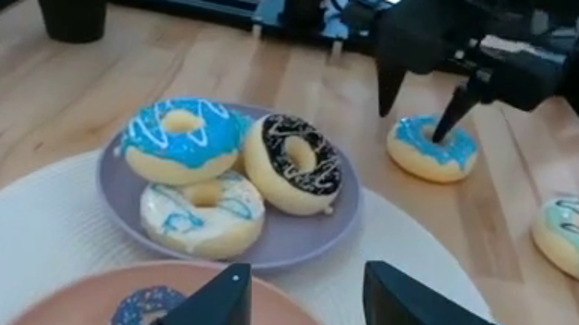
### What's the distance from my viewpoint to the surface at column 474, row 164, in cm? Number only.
49.2

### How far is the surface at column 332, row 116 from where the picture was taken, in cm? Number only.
51.8

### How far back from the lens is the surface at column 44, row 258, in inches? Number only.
11.8

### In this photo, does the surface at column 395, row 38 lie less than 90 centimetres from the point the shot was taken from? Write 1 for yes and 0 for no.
1

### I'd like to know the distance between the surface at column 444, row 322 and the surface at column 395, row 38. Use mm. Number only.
323

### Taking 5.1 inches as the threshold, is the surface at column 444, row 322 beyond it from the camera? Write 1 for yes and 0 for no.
0

